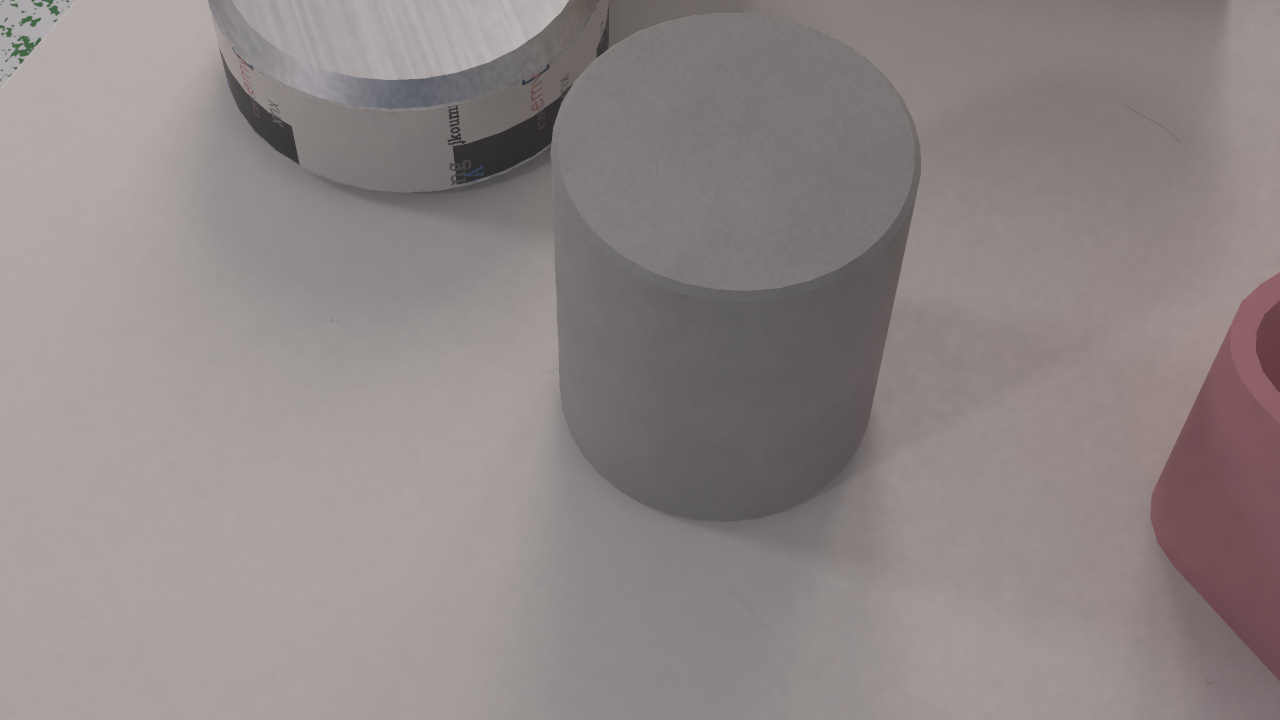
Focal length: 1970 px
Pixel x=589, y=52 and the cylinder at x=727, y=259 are 0.112 m apart.
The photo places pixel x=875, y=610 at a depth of 0.368 m.
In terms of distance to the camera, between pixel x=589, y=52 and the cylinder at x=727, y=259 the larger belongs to pixel x=589, y=52.
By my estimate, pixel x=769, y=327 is 0.322 m from the camera.
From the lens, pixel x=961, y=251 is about 0.414 m away.
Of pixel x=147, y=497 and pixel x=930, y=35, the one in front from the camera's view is pixel x=147, y=497.
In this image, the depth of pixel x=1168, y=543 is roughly 0.373 m.
